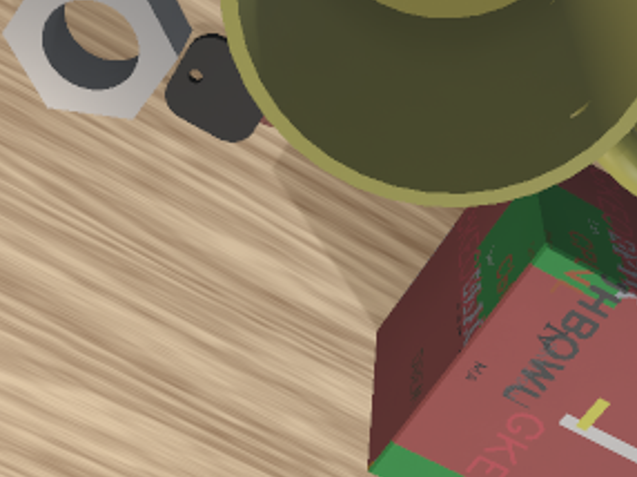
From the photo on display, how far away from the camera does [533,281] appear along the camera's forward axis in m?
0.265

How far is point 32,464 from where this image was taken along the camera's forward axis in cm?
39.6

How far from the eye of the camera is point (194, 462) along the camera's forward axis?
390 mm

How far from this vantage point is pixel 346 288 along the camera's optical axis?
349mm

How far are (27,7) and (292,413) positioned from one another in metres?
0.159

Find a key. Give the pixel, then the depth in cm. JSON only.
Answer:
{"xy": [212, 92], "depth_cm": 31.5}

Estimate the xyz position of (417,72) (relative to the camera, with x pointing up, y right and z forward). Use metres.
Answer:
(0.039, 0.023, 0.263)

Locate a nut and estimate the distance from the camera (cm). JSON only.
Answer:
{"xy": [72, 63], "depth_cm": 30.5}

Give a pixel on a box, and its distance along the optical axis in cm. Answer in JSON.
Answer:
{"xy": [569, 357], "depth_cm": 27.5}

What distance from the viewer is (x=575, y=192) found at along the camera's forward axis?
11.57 inches

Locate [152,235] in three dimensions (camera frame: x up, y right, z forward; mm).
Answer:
(1, -49, 344)

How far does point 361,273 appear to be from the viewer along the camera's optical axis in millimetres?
345

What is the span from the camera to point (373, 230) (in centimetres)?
33.7

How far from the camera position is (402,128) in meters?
0.236
